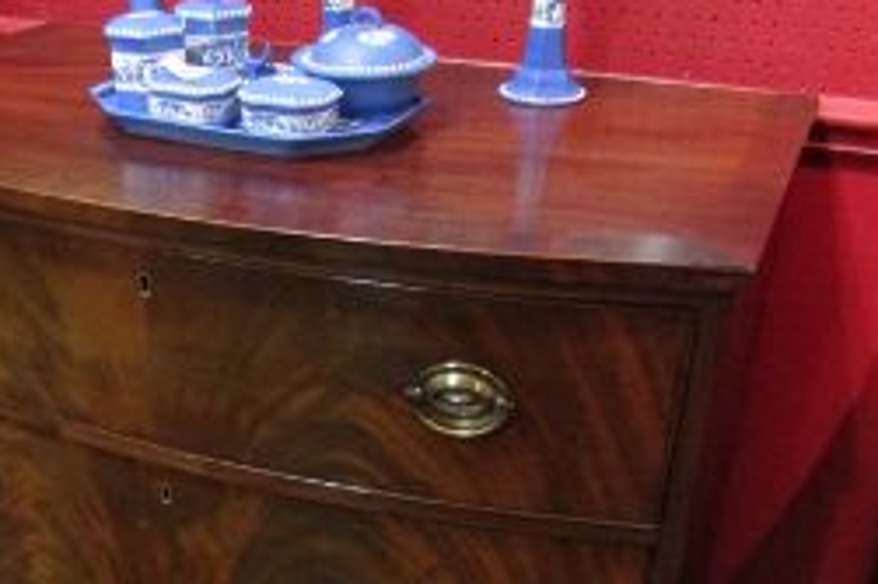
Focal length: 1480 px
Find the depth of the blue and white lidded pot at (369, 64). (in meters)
1.55m
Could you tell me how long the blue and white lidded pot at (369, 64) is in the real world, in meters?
0.14m
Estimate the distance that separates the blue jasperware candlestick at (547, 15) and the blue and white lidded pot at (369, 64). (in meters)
0.25m
